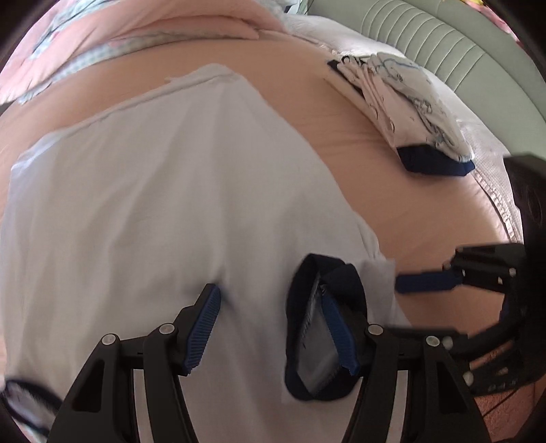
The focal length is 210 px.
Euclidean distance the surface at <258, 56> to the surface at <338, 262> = 41.8 centimeters.
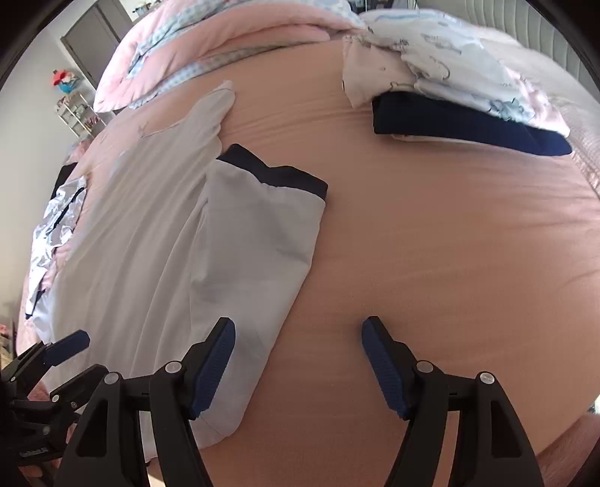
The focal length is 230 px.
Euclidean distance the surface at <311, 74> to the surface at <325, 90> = 8.3 centimeters.
